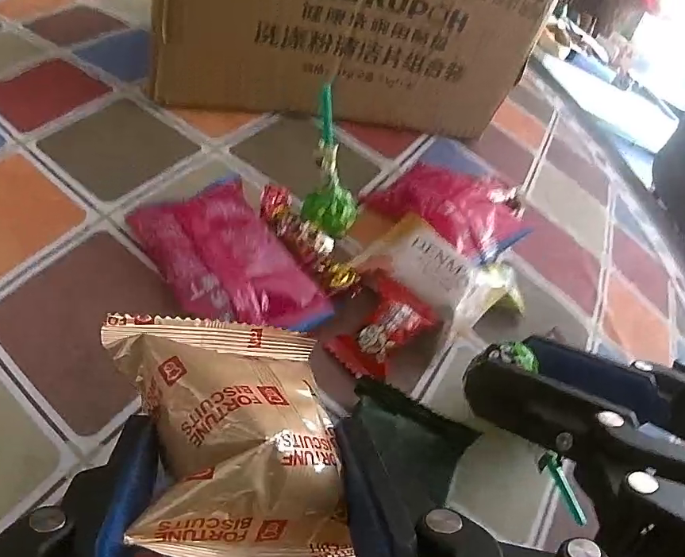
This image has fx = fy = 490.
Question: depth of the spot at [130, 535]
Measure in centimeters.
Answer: 7.5 cm.

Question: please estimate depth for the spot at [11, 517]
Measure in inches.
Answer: 4.4 in.

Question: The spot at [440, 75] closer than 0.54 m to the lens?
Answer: Yes.

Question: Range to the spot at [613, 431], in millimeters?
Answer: 99 mm.

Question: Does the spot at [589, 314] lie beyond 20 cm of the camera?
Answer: Yes.

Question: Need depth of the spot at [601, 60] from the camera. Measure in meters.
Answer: 2.141 m.

